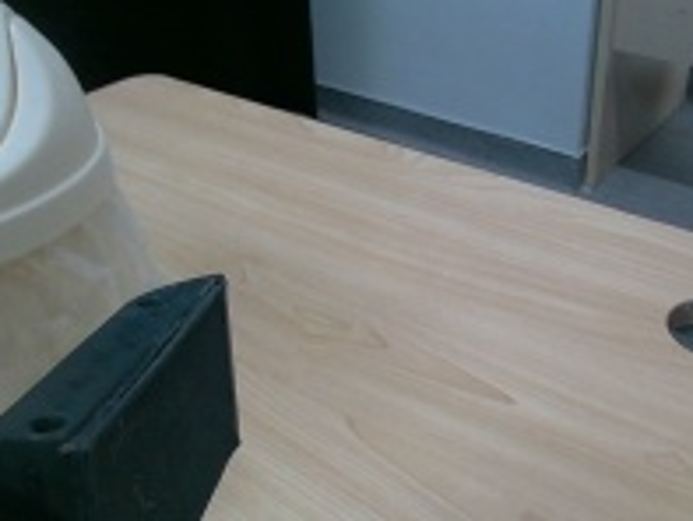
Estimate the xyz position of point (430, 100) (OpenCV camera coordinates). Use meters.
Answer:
(0.206, -0.381, 1.815)

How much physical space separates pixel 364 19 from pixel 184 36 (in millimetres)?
409

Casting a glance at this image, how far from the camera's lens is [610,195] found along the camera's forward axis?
5.294 ft

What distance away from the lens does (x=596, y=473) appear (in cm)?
30.5

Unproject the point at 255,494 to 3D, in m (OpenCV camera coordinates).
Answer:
(-0.035, 0.094, 0.315)

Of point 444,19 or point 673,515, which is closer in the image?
point 673,515

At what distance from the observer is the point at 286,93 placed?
1.80 metres

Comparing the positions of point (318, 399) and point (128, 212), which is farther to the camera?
point (318, 399)

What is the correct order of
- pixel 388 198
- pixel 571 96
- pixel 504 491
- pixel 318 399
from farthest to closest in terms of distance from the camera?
1. pixel 571 96
2. pixel 388 198
3. pixel 318 399
4. pixel 504 491

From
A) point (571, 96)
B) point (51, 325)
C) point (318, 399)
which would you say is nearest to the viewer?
point (51, 325)

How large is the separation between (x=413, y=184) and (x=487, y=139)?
1.29 meters

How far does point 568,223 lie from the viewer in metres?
0.47

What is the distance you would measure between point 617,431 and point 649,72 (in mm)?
1582

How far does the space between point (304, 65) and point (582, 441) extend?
1.54 meters

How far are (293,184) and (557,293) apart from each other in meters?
0.20

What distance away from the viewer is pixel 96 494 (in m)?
0.07

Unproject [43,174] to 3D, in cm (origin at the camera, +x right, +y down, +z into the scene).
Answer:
(-9.3, -2.7, 25.5)

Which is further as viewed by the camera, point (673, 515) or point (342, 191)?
point (342, 191)

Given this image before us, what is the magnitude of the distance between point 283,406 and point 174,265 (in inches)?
5.51

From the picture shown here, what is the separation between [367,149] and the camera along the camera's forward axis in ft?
1.85

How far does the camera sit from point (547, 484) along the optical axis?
0.30 metres

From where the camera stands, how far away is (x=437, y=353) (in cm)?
37.5

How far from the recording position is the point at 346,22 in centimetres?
186.3
